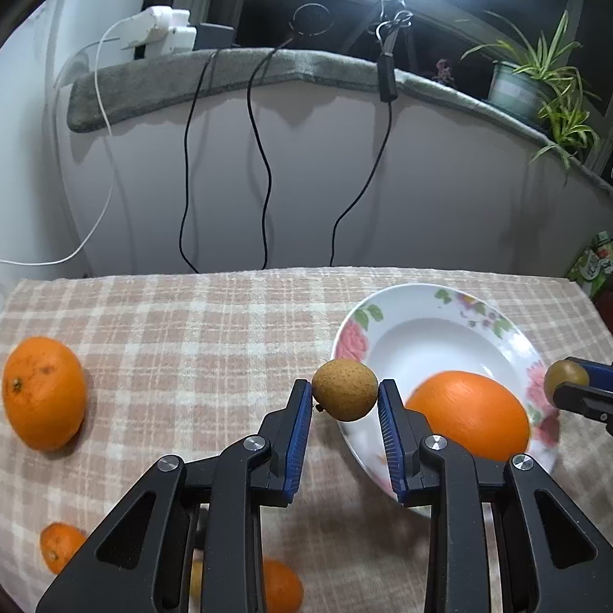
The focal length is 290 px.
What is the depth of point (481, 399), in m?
0.127
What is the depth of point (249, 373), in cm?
18.3
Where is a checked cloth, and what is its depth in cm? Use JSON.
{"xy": [186, 330], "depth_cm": 19.0}
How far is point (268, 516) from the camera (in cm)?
12.6
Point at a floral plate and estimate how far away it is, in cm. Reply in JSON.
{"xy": [398, 307], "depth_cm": 21.6}
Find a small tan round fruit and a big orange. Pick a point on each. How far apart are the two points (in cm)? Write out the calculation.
Small tan round fruit: at (345, 389), depth: about 11.3 cm
Big orange: at (469, 415), depth: about 12.2 cm
Difference across the image: about 6.1 cm
Depth difference = 12.2 - 11.3 = 0.9 cm
Straight-line distance = sqrt(difference across the image^2 + depth difference^2) = sqrt(6.1^2 + 0.9^2) = 6.2 cm
